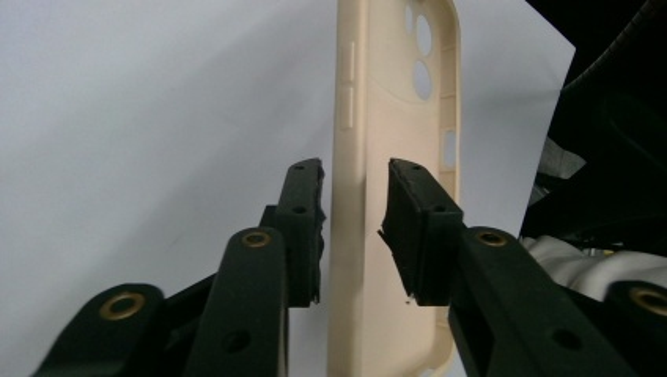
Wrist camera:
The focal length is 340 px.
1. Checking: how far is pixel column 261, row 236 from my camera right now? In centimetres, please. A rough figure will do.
Approximately 8 cm.
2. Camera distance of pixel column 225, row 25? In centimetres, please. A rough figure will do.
Approximately 23 cm.
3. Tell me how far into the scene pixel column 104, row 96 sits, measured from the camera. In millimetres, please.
Approximately 184 mm.
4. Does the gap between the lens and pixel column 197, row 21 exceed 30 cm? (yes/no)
No.
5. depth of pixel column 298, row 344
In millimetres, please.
Approximately 181 mm.
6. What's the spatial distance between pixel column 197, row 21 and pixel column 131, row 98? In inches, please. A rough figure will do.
Approximately 3 in.
